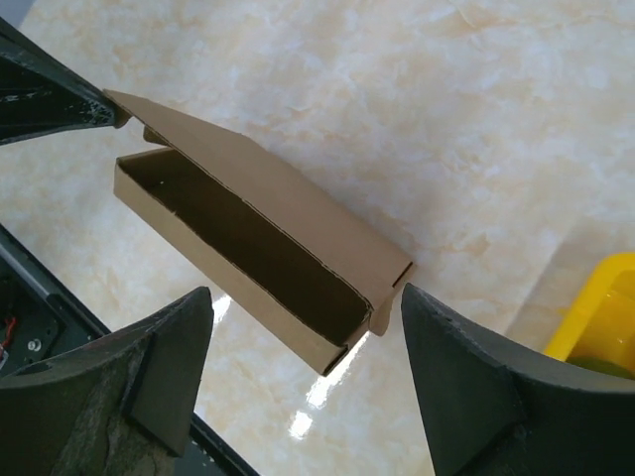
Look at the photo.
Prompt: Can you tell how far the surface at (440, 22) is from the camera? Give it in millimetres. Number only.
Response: 362

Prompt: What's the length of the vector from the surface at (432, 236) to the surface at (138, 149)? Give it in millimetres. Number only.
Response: 343

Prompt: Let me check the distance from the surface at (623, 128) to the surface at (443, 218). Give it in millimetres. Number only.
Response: 154

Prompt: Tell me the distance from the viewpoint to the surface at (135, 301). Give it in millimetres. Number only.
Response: 419

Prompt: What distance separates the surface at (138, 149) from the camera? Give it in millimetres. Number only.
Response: 449

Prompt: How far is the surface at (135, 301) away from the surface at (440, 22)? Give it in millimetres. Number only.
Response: 418

